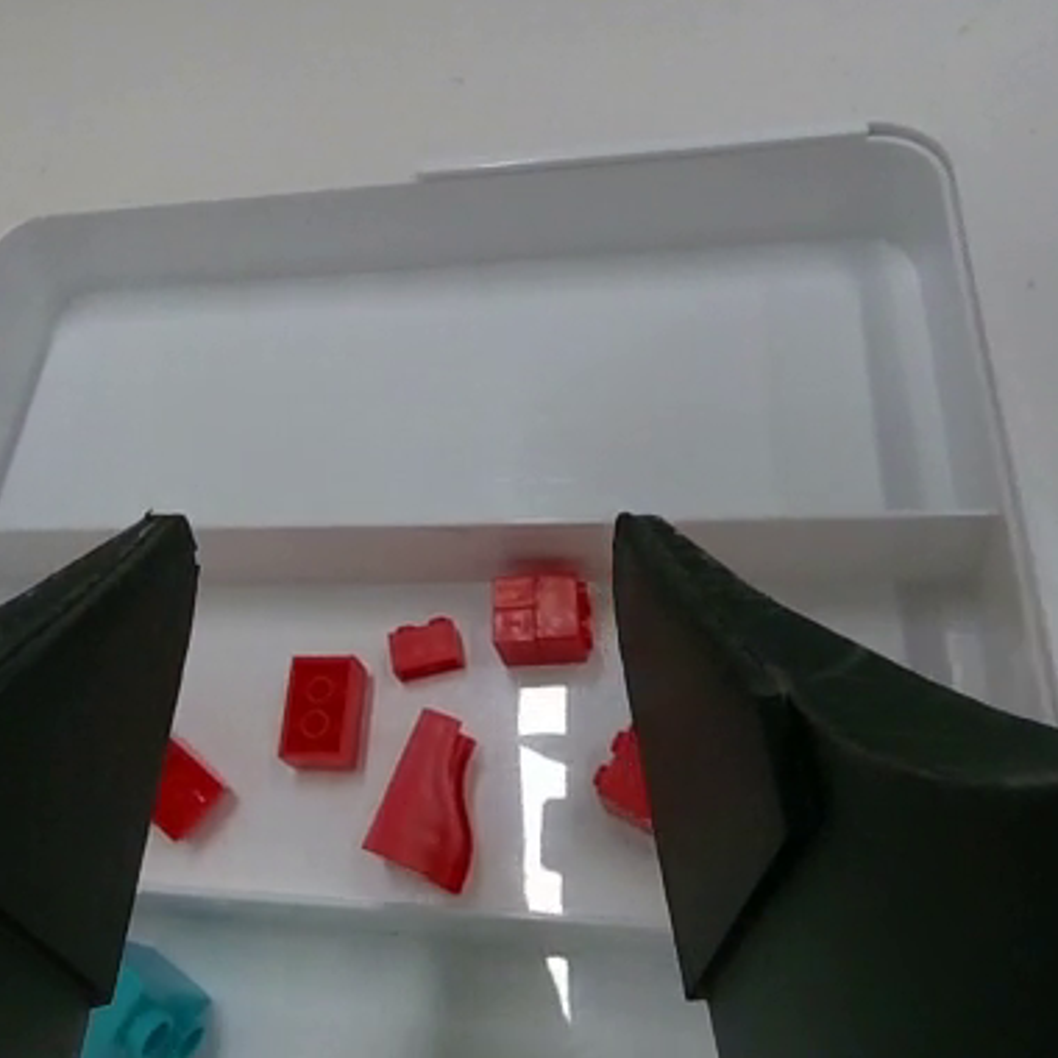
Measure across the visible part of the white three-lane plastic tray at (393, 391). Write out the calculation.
Real size: about 18.6 cm
Edge pixels: (377, 188), (462, 921)
Apparent size = sqrt((462 - 377)^2 + (921 - 188)^2) = 738 px
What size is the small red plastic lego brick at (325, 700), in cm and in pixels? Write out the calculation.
Real size: about 2.6 cm
Edge pixels: (320, 768), (329, 657)
Apparent size = sqrt((329 - 320)^2 + (768 - 657)^2) = 111 px
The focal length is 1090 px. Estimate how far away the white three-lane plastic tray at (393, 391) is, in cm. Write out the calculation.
Depth = focal length * real size / apparent size = 1090 * 18.6 / 738 = 27.5 cm
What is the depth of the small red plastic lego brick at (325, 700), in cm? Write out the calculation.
Depth = focal length * real size / apparent size = 1090 * 2.6 / 111 = 25.5 cm
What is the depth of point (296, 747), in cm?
24.7
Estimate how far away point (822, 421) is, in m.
0.27
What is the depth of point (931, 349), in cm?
27.2
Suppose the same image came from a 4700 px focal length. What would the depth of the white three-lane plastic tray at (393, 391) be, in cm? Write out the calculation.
Depth = focal length * real size / apparent size = 4700 * 18.6 / 738 = 118.5 cm
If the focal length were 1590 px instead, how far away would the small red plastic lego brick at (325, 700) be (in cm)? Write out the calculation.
Depth = focal length * real size / apparent size = 1590 * 2.6 / 111 = 37.2 cm
